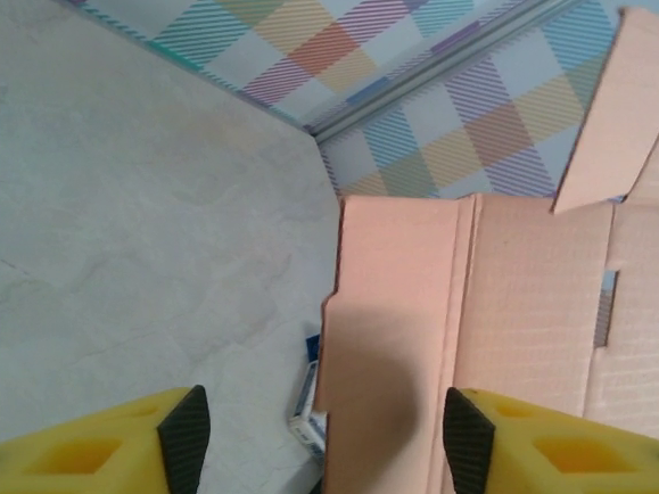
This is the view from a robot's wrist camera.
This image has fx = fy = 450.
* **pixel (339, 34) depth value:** 25.6 inches.
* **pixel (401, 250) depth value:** 4.0 inches.
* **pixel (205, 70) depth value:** 24.0 inches.
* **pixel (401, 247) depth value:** 4.0 inches.
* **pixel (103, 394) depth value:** 11.5 inches.
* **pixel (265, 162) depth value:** 25.1 inches.
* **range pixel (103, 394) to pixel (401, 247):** 10.7 inches.
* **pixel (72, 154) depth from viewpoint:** 13.7 inches.
